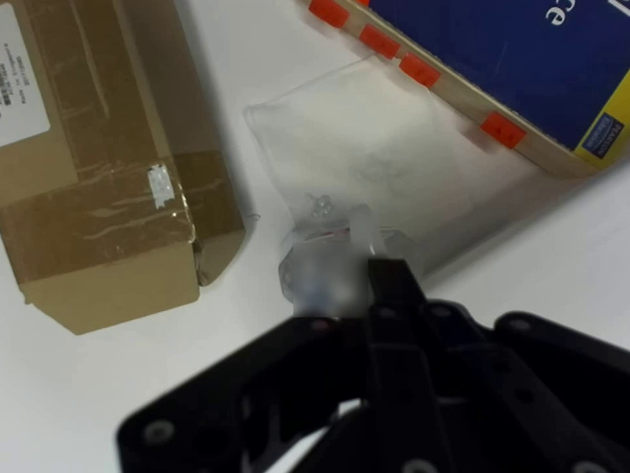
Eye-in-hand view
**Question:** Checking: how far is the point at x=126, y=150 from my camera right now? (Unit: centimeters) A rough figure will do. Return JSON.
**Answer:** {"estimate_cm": 28}

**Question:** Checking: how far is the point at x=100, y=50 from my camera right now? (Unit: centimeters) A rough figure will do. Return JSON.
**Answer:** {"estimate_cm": 28}

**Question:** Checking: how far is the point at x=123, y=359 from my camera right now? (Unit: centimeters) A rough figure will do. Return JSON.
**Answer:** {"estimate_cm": 35}

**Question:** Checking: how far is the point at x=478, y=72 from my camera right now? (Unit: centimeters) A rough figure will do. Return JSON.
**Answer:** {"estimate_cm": 30}

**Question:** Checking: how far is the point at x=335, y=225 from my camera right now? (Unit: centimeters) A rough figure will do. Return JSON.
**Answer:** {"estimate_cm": 35}

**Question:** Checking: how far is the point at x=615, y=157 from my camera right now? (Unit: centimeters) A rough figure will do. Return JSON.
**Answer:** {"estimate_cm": 31}

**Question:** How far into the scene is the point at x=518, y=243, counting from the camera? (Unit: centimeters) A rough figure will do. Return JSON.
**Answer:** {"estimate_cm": 22}

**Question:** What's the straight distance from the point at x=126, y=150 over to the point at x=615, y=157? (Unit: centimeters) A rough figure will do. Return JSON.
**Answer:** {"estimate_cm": 30}

